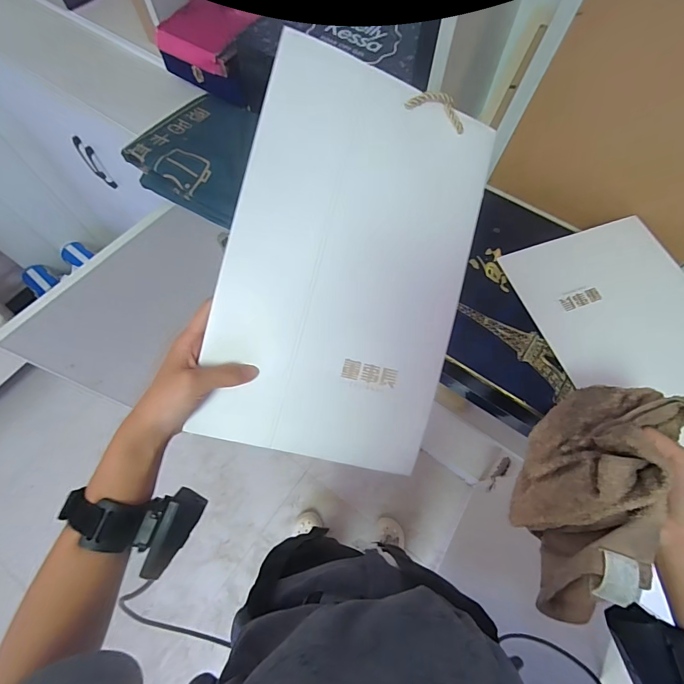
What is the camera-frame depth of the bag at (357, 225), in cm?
34.9
